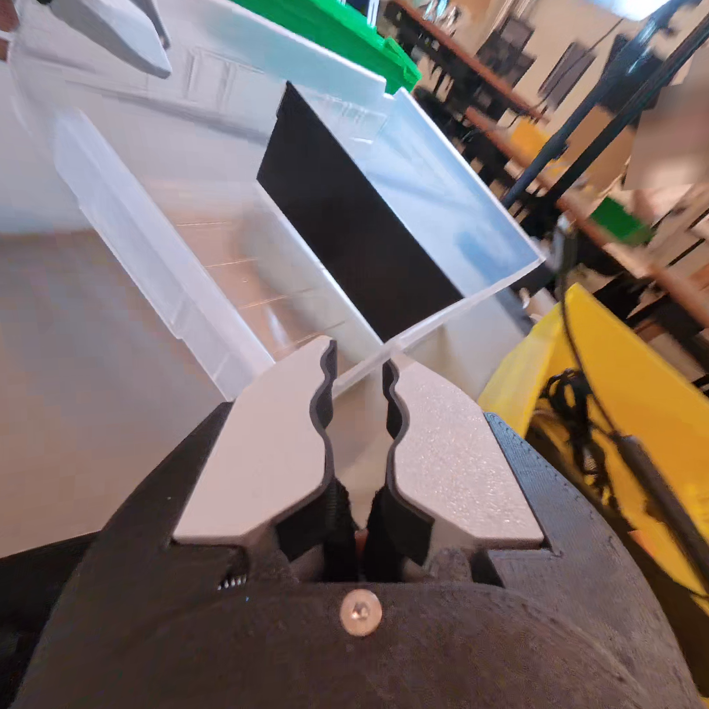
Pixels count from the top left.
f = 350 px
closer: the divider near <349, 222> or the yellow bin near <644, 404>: the divider
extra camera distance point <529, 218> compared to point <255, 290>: 117 centimetres
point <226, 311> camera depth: 15 centimetres
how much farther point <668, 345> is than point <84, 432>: 310 centimetres
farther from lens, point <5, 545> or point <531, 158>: point <531, 158>
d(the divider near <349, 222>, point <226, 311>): 12 centimetres
